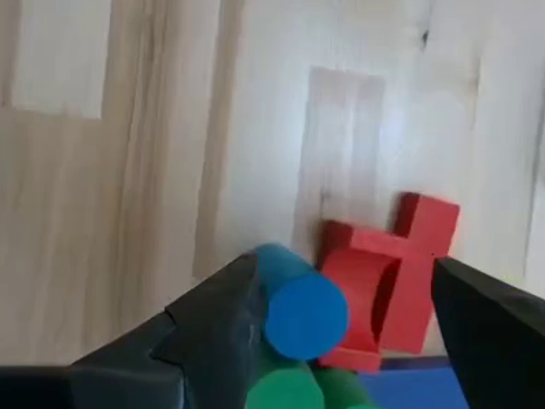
Question: Of the two, the blue cylinder seen at (302, 316) and the red block seen at (391, 284), which is closest to the camera?
Answer: The blue cylinder.

Question: Of the two, point (522, 401) and point (374, 346), which is closest to the camera?
Answer: Point (522, 401).

Question: Of the two, point (519, 364) and point (339, 168), which is closest to the camera?
Answer: Point (519, 364).

Question: Find the distance between point (77, 165) and the camera. Report lengths in cm.
Answer: About 18.8 cm.

